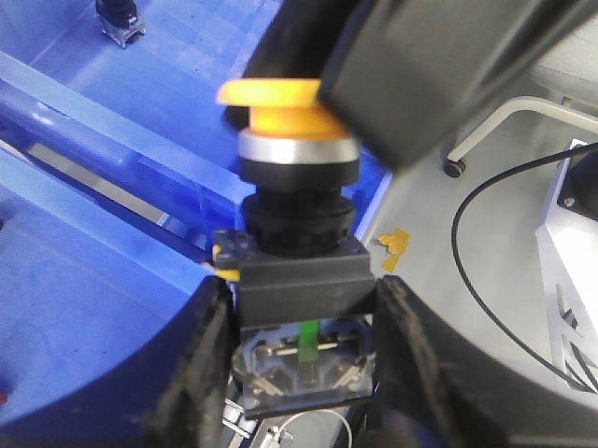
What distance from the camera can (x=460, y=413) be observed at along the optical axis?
7.0 cm

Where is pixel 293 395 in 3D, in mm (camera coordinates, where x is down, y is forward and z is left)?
(50, 120, 2)

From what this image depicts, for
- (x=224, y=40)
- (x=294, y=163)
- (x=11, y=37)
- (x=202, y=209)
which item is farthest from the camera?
(x=224, y=40)

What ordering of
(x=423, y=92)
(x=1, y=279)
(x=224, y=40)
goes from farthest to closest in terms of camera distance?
(x=224, y=40) → (x=1, y=279) → (x=423, y=92)

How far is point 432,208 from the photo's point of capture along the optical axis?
4.357 ft

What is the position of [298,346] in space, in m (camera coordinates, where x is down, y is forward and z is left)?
(0.037, 0.117, 0.000)

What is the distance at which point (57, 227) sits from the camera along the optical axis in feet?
1.272

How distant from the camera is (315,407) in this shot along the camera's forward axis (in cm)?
12.1

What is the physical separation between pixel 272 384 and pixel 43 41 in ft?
1.467

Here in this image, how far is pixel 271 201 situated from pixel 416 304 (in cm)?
4.2

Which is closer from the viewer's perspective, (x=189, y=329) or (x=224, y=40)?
(x=189, y=329)

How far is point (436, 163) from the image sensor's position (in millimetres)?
1396

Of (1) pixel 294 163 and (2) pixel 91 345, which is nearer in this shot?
(1) pixel 294 163

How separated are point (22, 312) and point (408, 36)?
15.29 inches

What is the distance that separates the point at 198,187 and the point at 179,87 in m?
0.221

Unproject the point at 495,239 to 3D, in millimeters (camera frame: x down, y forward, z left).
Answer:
(104, 1319, -561)

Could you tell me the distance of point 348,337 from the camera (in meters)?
0.120

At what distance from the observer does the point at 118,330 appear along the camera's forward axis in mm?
366

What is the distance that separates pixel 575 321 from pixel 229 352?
1.606ft

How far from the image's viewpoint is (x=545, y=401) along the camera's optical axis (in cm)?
6.7

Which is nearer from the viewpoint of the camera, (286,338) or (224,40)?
(286,338)

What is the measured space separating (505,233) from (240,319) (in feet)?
4.459

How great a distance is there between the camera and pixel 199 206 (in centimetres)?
31.6
